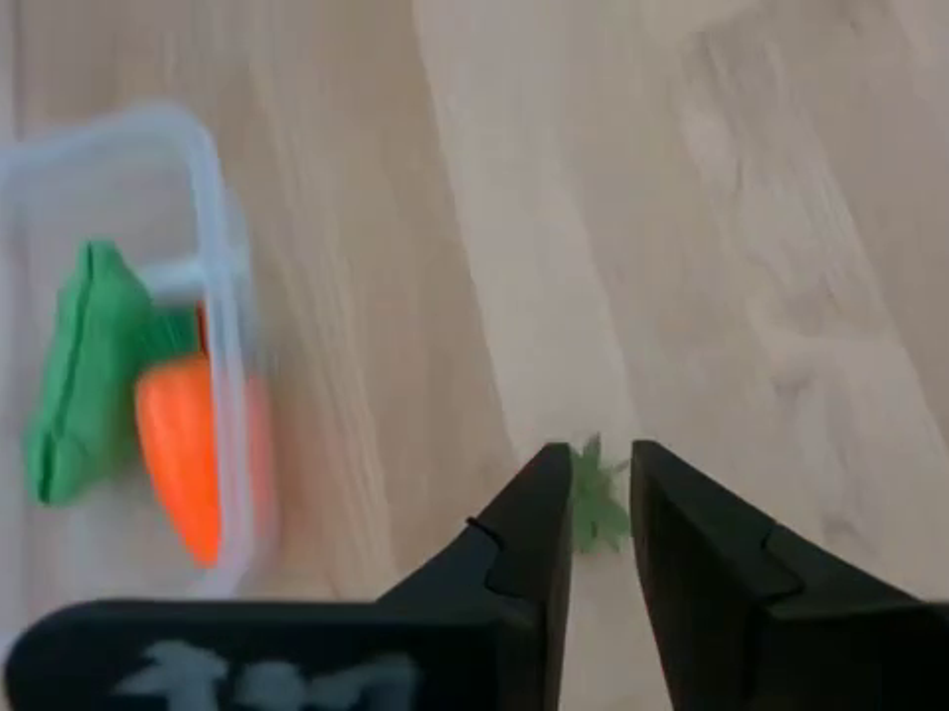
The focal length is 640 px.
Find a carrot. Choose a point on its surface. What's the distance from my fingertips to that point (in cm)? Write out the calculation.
Where the fingertips would meet: pixel (599, 466), depth ≈ 10.9 cm
Carrot: pixel (174, 386), depth ≈ 21.0 cm
Forward = object depth - fingertip depth = 21.0 - 10.9 = 10.1 cm
Right of the fingertips ≈ -13.0 cm
Down from the fingertips ≈ -0.9 cm
Straight-line distance = √(forward² + right² + down²) = √(10.1² + (-13.0)² + (-0.9)²) = 16.5 cm
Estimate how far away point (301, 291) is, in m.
0.257
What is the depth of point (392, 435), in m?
0.237
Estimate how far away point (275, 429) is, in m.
0.243
